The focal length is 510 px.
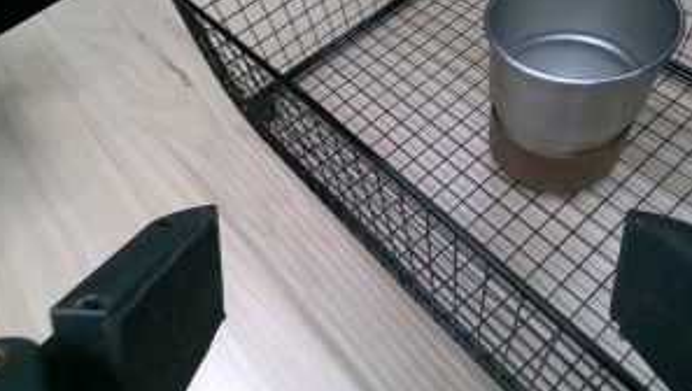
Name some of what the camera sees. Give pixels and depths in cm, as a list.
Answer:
- cup (583, 45): 25.2 cm

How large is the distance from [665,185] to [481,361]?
5.26 inches

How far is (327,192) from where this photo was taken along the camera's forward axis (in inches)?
11.27

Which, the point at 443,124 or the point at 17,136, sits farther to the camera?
the point at 17,136

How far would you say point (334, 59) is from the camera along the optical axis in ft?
1.15

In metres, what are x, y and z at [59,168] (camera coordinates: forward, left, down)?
(0.352, 0.195, -0.018)

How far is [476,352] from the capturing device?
22.5 centimetres

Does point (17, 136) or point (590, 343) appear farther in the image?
point (17, 136)

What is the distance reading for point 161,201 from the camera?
12.52 inches

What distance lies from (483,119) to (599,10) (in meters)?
0.09

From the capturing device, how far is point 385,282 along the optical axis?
0.26 metres

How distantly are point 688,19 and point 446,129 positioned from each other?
171 mm

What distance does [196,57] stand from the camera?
38.7 centimetres

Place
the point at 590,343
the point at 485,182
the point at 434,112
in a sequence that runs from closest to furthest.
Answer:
1. the point at 590,343
2. the point at 485,182
3. the point at 434,112

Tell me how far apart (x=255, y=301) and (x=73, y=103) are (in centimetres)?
23.2

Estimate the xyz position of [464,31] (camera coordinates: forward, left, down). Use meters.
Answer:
(0.340, -0.081, -0.111)

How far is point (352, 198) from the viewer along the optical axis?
0.934ft

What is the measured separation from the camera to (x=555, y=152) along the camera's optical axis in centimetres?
22.7
